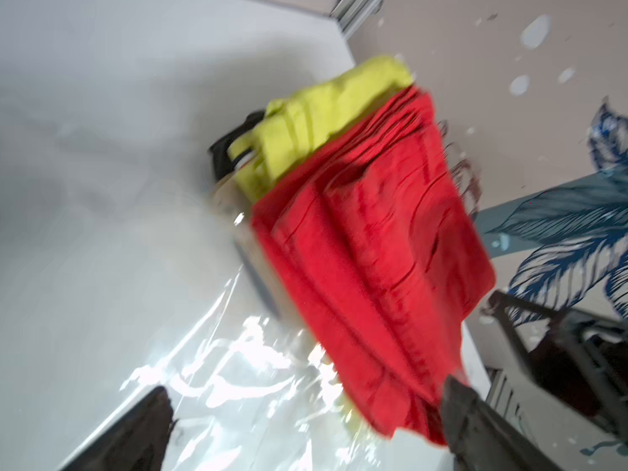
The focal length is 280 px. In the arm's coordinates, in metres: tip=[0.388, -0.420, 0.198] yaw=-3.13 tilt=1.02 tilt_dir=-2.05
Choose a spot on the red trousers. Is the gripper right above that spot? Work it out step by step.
Red trousers: at (369, 241)
Going straight down, the gripper lands at: (171, 373)
Error right in the image ≈ 0.073 m
Error up in the image ≈ 0.077 m
Image right, in the arm's axes = (cos(yaw), sin(yaw)) = (cos(-3.13), sin(-3.13)) = (-1.000, -0.012)
Image up, in the arm's axes = (-sin(yaw), cos(yaw)) = (0.012, -1.000)
Move = error right · image right + error up · image up = 0.073 · (-1.000, -0.012) + 0.077 · (0.012, -1.000) = (-0.072, -0.078) m
Goal = tip + move = (0.388, -0.420) + (-0.072, -0.078) = (0.316, -0.498) m
Distance to move = √((-0.072)² + (-0.078)²) = 0.106 m
Lined up (within 0.02 m)? 0.106 ≥ 0.02, so no
